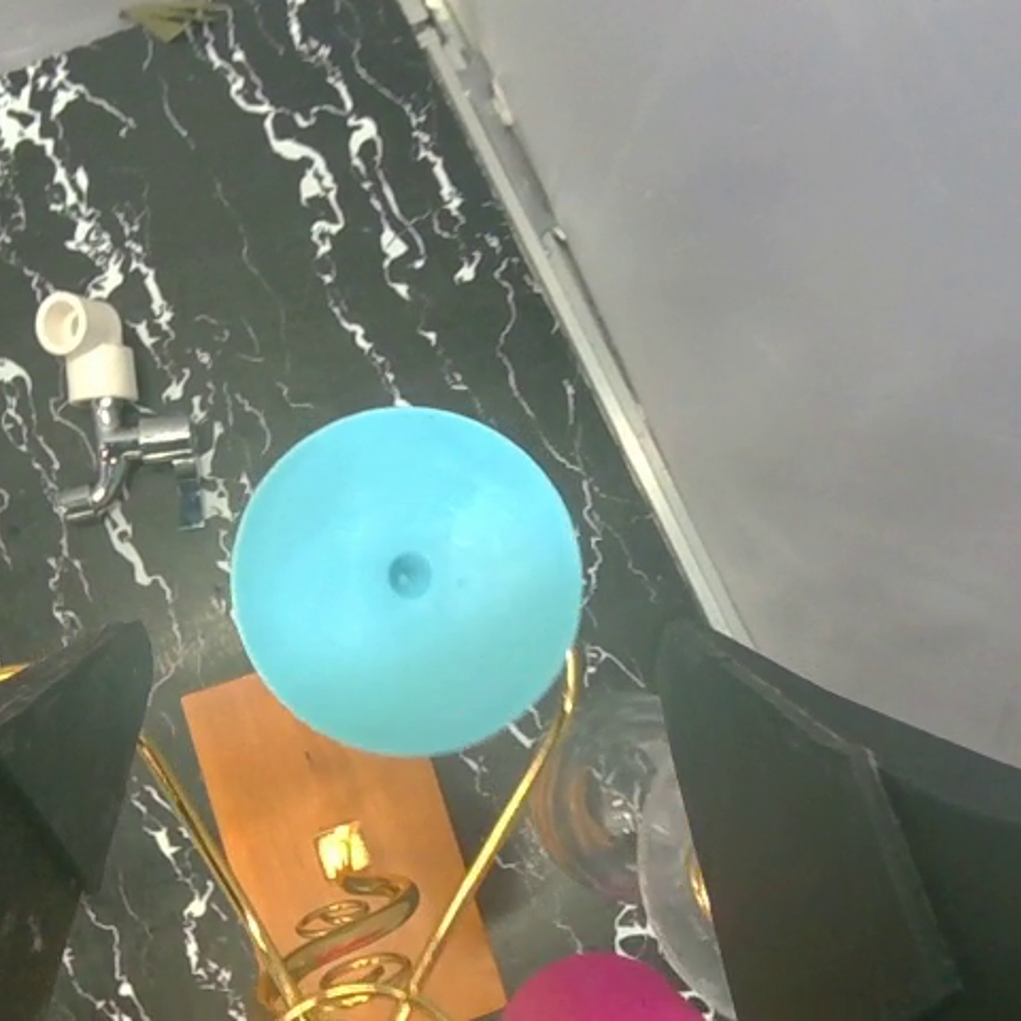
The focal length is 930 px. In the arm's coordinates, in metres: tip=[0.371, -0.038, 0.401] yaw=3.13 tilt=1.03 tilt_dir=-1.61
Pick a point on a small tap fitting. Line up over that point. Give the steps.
Small tap fitting: pixel (107, 415)
Where the gripper would land: (394, 644)
Offset right in the picture: about -0.151 m
Offset up in the picture: about 0.134 m
Picture right, in the arm's axes = (cos(yaw), sin(yaw)) = (cos(3.13), sin(3.13)) = (-1.000, 0.012)
Picture up, in the arm's axes = (-sin(yaw), cos(yaw)) = (-0.012, -1.000)
Move = offset right * picture right + offset up * picture up = -0.151 * (-1.000, 0.012) + 0.134 * (-0.012, -1.000) = (0.149, -0.136) m
New position = tip + move = (0.371, -0.038) + (0.149, -0.136) = (0.520, -0.174) m
Length of the move = sqrt(0.149^2 + (-0.136)^2) = 0.202 m
Lined up before moving (within 0.02 m)? 0.202 >= 0.02, so no
